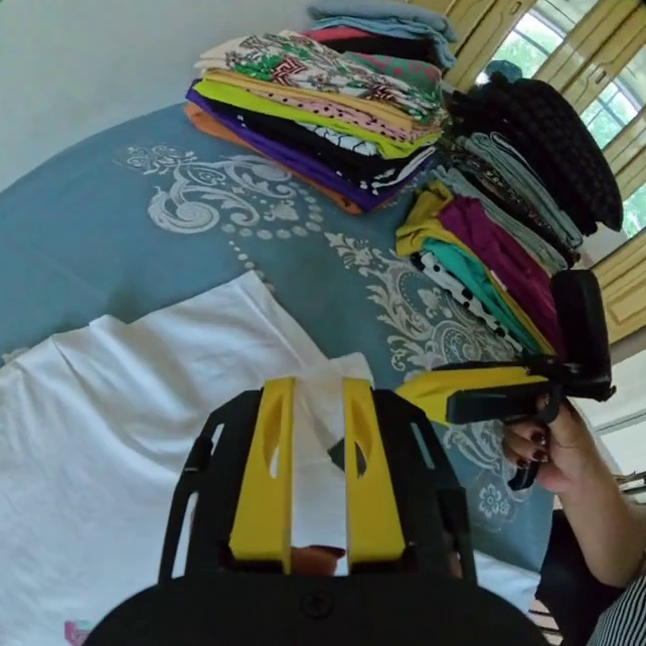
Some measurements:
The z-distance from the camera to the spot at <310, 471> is 27 cm.
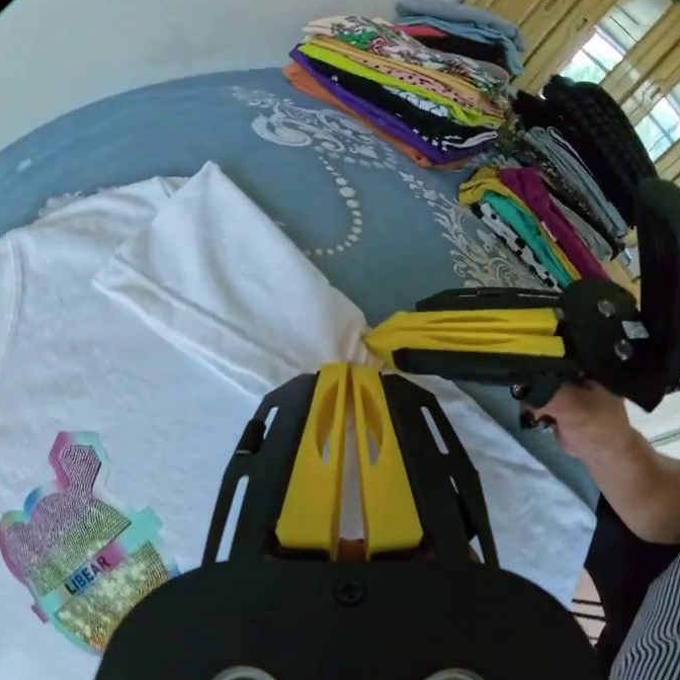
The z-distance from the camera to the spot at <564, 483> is 29 cm.
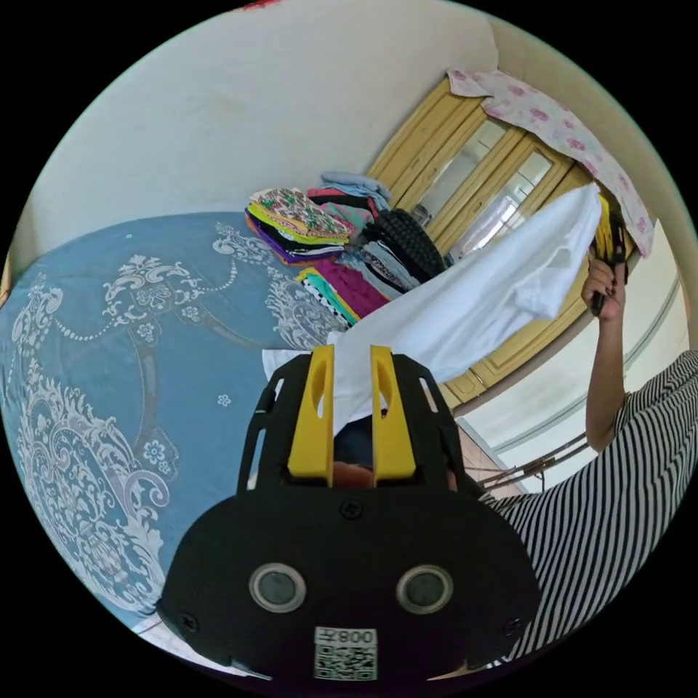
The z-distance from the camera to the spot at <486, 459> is 195 cm.
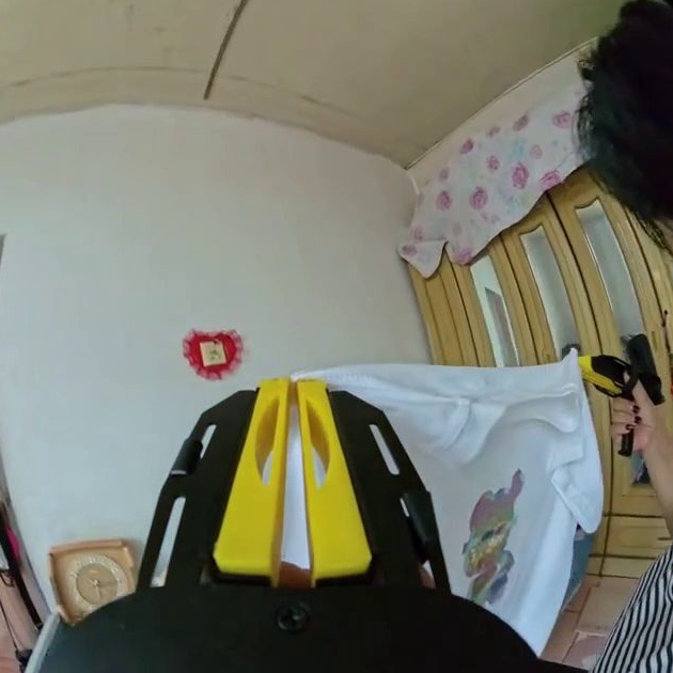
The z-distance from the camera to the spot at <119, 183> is 154 cm.
